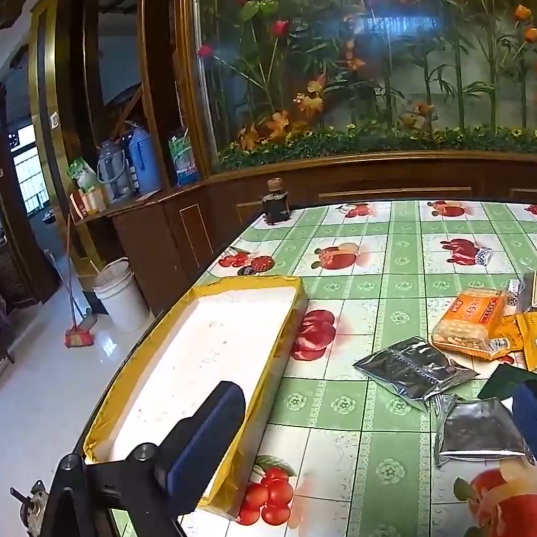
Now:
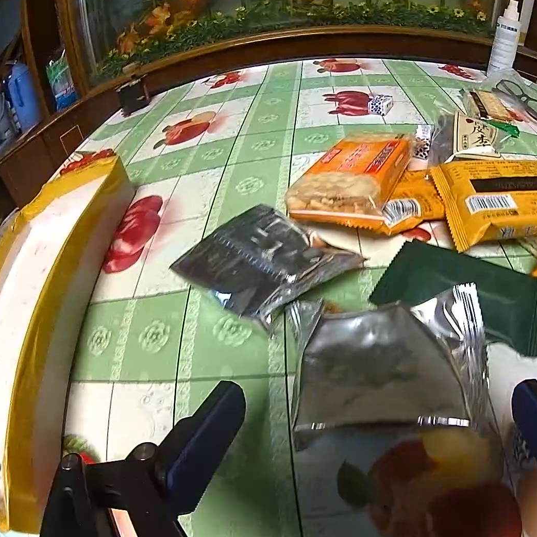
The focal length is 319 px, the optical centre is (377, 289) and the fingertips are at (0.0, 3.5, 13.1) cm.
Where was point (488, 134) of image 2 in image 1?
out of view
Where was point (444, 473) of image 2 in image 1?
[509, 487]
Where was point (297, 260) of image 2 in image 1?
[442, 372]
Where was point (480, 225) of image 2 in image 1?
out of view
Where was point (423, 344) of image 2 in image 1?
[506, 418]
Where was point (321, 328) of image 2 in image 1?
[455, 407]
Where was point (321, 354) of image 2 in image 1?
[455, 420]
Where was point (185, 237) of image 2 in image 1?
[359, 347]
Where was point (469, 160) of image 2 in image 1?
out of view
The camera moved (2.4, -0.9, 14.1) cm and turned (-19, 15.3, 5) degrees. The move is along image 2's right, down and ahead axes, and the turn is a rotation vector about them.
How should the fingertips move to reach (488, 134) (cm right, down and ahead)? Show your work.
Match in image 1: out of view, so can't triangulate
Depth by eye ≈ 22.7 cm
Right of the camera ≈ 9.1 cm
Down from the camera ≈ -12.7 cm
Offset = (right, down, depth) - fingertips = (9.1, -12.7, 22.7) - (0.0, 3.5, 13.1) = (9.1, -16.2, 9.6) cm
Would the fingertips close on that exact spot? no
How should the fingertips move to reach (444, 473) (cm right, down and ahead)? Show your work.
Match in image 1: (509, 487)
Lens distortion: too large to triangulate
Depth by eye ≈ 12.0 cm
Right of the camera ≈ 2.9 cm
Down from the camera ≈ 8.0 cm
Offset = (right, down, depth) - fingertips = (2.9, 8.0, 12.0) - (0.0, 3.5, 13.1) = (2.9, 4.5, -1.1) cm
Would the fingertips close on that exact spot? no
